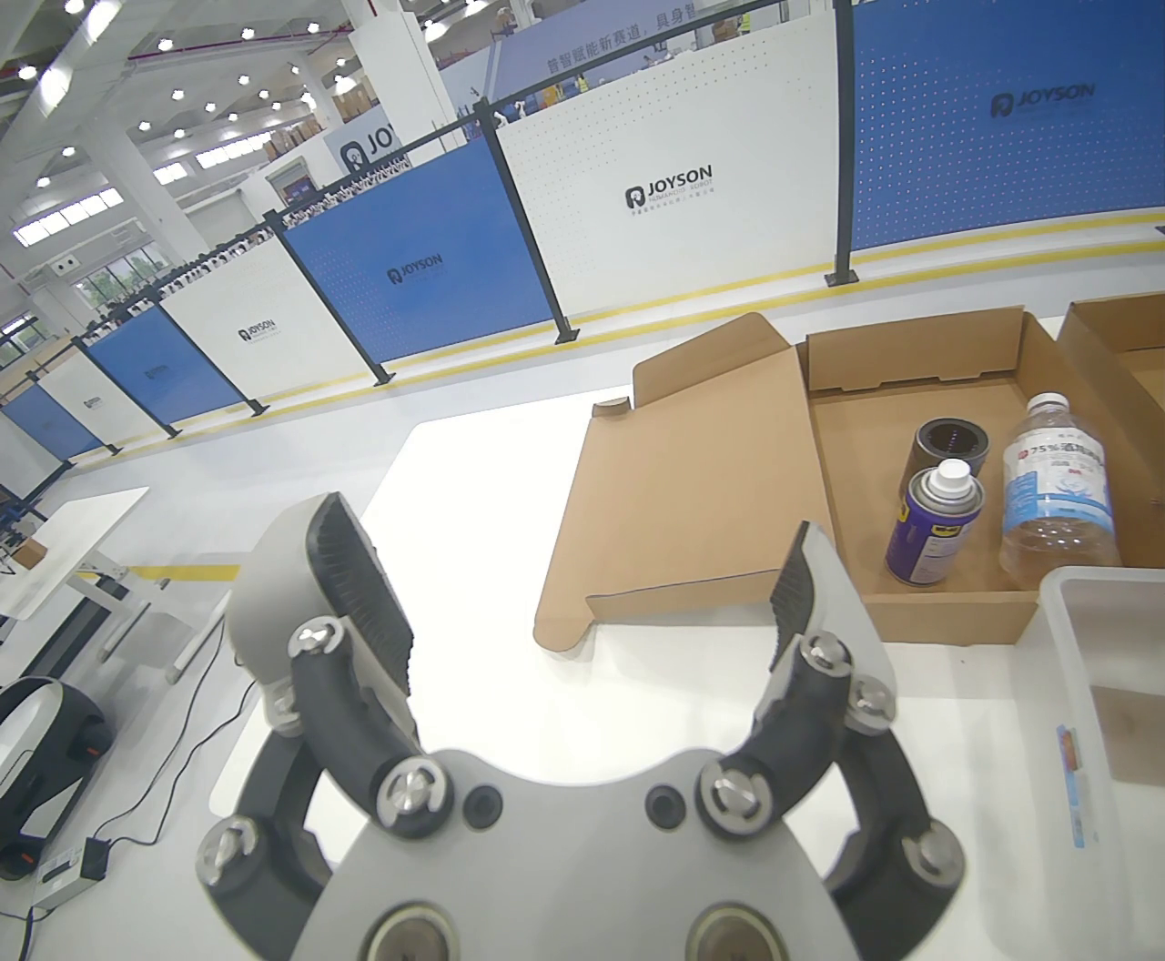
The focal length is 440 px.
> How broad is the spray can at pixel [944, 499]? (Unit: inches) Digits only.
1.8
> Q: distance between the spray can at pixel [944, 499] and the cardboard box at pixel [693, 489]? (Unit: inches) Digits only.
7.8
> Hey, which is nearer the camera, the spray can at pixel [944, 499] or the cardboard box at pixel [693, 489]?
spray can
